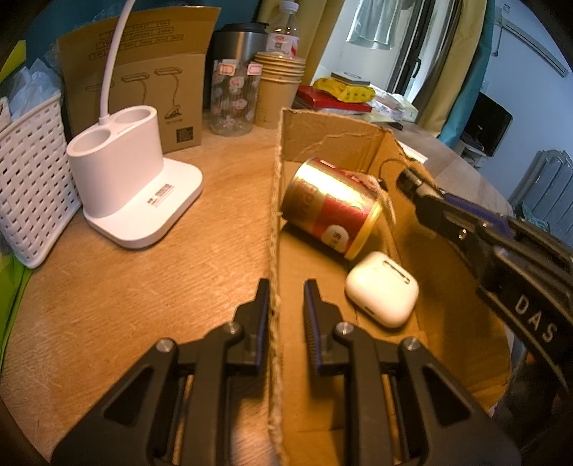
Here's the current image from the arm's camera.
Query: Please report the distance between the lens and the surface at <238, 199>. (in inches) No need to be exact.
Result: That's 8 inches.
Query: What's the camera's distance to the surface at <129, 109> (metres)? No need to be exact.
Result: Close to 0.14 metres.
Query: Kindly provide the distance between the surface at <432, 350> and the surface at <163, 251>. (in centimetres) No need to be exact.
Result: 21 centimetres or so.
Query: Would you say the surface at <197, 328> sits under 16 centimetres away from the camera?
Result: Yep.
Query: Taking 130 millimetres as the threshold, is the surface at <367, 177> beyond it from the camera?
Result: Yep.
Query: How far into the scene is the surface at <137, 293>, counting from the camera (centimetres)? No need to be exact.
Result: Depth: 12 centimetres.
